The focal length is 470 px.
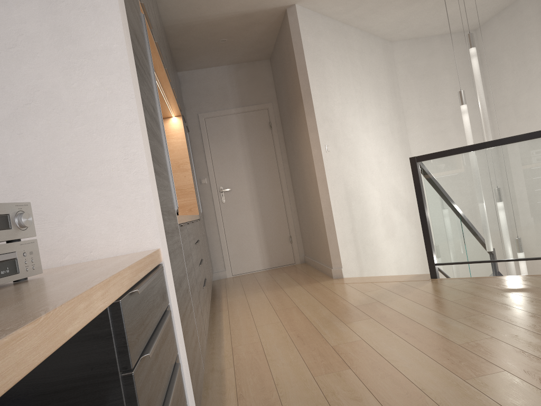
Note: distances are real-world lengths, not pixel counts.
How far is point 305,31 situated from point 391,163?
2.01m

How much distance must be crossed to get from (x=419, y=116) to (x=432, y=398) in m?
5.15

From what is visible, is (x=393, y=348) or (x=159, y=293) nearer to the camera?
(x=159, y=293)

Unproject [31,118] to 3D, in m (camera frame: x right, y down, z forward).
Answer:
(-0.71, -0.25, 1.40)

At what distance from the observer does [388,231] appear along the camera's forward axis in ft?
17.8

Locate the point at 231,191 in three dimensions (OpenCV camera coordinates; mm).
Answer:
(-500, -153, 6032)

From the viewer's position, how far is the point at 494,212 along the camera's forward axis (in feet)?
11.4

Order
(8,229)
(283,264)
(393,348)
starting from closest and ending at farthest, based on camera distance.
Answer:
(8,229) < (393,348) < (283,264)

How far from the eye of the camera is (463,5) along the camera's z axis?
5.40 m

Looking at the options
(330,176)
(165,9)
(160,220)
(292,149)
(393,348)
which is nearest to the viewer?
(160,220)

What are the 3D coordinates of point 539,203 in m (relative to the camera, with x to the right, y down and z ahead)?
(1.89, 0.00, 3.30)

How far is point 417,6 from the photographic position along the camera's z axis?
517cm

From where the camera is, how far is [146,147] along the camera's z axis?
1.49 m

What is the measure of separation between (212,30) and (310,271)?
2.80 metres

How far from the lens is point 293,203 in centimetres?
612

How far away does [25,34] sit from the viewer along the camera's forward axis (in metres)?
1.40

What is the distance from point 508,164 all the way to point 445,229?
26.6 inches

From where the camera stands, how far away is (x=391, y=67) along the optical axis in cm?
619

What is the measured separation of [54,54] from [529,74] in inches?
224

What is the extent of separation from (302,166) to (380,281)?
1.68 meters

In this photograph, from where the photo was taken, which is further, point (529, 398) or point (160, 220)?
point (529, 398)

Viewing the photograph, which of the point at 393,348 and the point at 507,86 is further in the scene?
the point at 507,86

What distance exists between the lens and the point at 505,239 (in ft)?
11.3
